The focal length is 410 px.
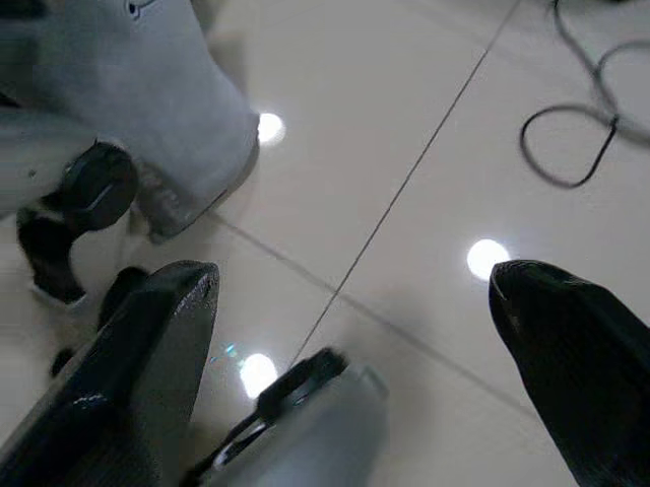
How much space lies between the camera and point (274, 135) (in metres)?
0.71

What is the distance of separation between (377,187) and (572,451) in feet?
2.07

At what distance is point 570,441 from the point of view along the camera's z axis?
7.6cm

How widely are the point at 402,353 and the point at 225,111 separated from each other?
1.434 feet

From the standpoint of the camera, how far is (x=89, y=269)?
47.4 centimetres

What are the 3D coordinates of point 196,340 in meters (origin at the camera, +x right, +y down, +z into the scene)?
(-0.027, 0.021, 0.086)

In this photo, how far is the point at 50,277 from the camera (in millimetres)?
481

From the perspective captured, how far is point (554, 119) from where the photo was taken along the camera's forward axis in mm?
730

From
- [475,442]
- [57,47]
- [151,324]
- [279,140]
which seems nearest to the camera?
[151,324]

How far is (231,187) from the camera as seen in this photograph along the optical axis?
0.68 m

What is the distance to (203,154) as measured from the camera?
0.58 metres

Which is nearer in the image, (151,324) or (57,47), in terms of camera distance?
(151,324)

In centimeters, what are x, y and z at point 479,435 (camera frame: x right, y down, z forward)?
(22.1, 28.0, 58.5)

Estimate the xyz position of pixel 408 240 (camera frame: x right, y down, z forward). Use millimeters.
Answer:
(136, 3, 668)

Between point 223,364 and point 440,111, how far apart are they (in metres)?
0.56

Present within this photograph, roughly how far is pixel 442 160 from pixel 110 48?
1.691ft

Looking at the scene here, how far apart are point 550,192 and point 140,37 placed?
25.24 inches

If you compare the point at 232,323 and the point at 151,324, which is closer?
the point at 151,324

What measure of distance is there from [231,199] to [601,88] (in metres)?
0.69

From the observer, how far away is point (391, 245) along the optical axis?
0.67 meters

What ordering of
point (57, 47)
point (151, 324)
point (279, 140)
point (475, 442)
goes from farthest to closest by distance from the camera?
point (279, 140)
point (475, 442)
point (57, 47)
point (151, 324)

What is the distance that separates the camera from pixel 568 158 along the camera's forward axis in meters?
0.71

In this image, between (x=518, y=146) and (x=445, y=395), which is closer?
(x=445, y=395)
